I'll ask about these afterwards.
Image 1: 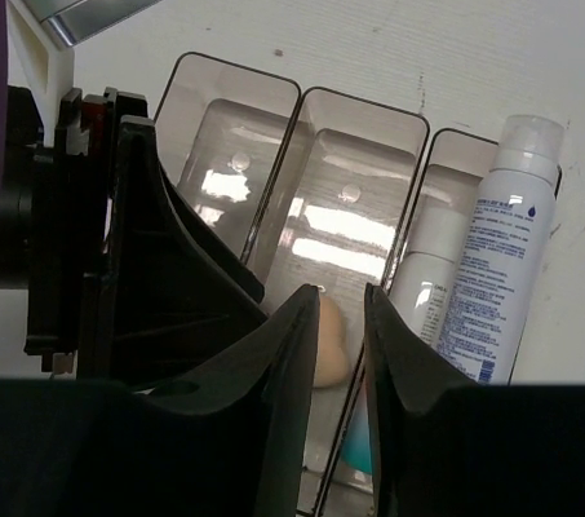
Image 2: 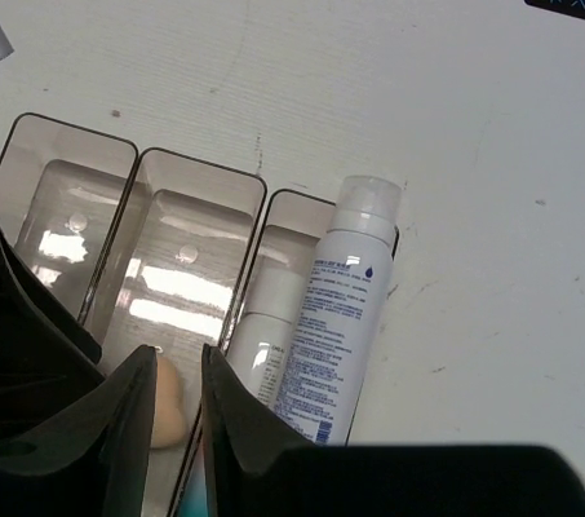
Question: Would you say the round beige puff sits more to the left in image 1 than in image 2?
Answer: No

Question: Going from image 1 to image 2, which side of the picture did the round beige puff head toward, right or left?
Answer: Left

